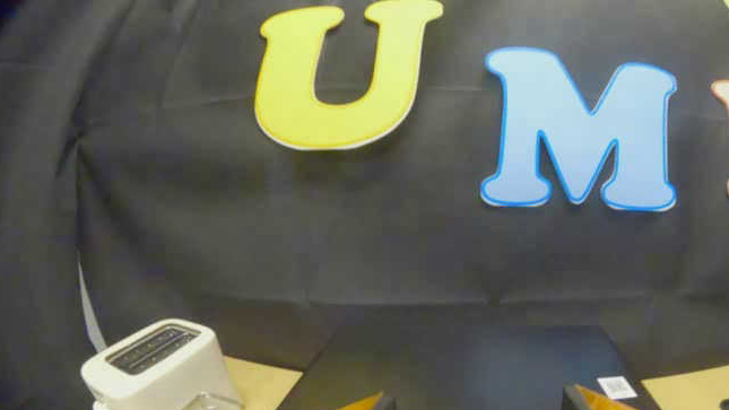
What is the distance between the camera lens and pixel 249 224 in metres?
0.631

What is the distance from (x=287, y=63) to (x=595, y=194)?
600 mm

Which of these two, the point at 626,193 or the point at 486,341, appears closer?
the point at 486,341

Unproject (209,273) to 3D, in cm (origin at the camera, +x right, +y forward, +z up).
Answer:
(-31.3, 65.5, -14.0)

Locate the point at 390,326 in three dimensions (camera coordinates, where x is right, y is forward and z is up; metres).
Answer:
(0.027, 0.440, -0.176)

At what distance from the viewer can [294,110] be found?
607 mm

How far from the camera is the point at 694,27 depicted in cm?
43.4

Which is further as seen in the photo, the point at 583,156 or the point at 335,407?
the point at 583,156

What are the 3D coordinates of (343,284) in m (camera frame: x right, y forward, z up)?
(-0.040, 0.601, -0.149)

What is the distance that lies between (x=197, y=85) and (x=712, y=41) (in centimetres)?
108.6

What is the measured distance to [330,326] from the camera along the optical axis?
0.609 metres

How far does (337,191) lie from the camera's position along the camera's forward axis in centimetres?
59.8

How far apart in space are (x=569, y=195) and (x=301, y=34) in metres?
0.584

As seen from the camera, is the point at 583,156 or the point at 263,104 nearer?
the point at 583,156

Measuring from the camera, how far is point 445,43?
0.559 meters

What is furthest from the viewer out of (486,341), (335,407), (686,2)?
(686,2)

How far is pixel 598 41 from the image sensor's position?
496 millimetres

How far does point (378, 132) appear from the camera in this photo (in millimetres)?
575

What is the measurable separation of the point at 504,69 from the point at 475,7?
0.513ft

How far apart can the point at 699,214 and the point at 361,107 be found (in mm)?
645

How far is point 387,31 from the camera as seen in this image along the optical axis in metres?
0.572

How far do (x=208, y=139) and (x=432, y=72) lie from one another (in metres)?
0.430

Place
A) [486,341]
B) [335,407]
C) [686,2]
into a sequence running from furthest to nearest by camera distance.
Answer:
[686,2] > [486,341] > [335,407]
